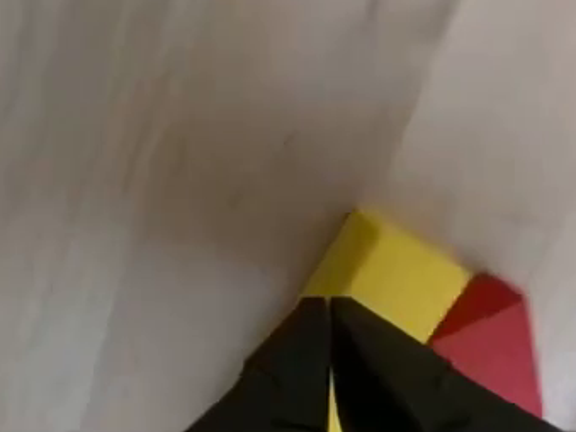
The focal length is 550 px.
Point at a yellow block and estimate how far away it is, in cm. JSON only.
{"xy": [381, 269], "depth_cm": 11.6}
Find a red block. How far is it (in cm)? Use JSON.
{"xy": [483, 341], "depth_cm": 12.9}
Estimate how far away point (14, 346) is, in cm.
11.7
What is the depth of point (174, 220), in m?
0.114
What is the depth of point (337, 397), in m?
0.092
